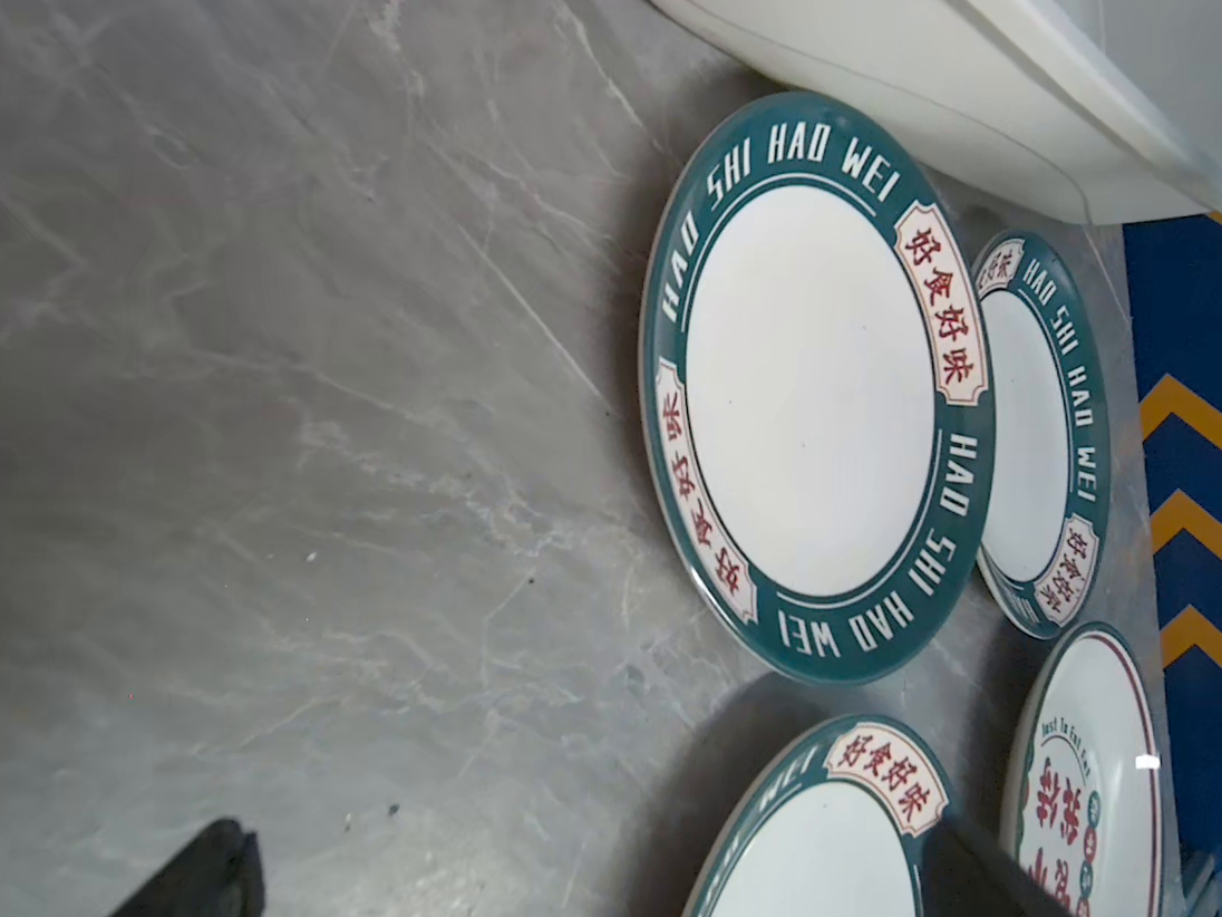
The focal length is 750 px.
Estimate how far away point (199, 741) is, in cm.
14.1
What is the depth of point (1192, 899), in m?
0.54
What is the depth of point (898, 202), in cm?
28.7
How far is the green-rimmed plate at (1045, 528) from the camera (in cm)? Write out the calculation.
True size: about 18.6 cm
Opposite edges: (1042, 240), (1045, 638)
Size in pixels = sqrt((1045 - 1042)^2 + (638 - 240)^2) = 398 px
Depth = focal length * true size / size in pixels = 750 * 18.6 / 398 = 35.1 cm
